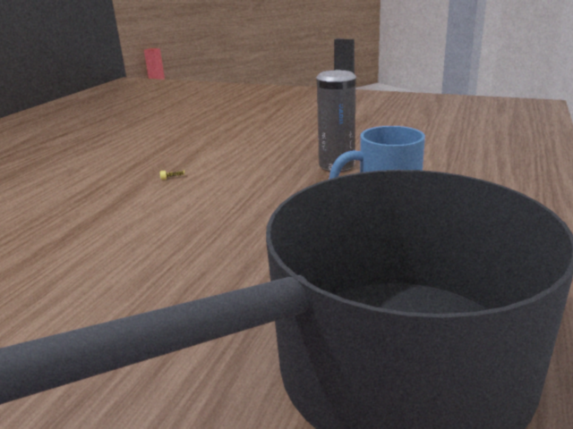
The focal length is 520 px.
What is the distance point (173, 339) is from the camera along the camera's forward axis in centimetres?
24.9

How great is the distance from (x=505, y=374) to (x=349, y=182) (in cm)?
19.9

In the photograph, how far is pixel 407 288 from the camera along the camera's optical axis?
473mm

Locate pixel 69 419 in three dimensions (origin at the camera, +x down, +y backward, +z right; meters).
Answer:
(0.140, -0.365, -0.148)

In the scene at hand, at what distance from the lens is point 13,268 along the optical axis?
0.550m

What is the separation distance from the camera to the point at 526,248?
385mm

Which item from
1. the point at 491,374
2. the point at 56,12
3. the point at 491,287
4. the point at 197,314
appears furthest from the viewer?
the point at 56,12

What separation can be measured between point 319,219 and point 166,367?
0.543 feet

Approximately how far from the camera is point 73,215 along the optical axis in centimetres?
65.6

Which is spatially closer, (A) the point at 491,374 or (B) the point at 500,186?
(A) the point at 491,374

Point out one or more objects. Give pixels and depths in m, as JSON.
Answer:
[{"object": "can", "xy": [336, 117], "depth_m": 0.701}, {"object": "pot", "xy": [346, 342], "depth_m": 0.287}]

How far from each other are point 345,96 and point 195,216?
0.251m

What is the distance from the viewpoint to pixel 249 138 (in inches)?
35.20

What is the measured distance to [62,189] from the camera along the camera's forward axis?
2.409ft

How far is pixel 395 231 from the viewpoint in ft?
1.505

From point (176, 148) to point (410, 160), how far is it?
0.455 meters

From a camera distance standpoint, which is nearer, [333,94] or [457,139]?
[333,94]

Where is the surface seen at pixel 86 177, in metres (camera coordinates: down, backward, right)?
(-0.054, -0.769, -0.288)
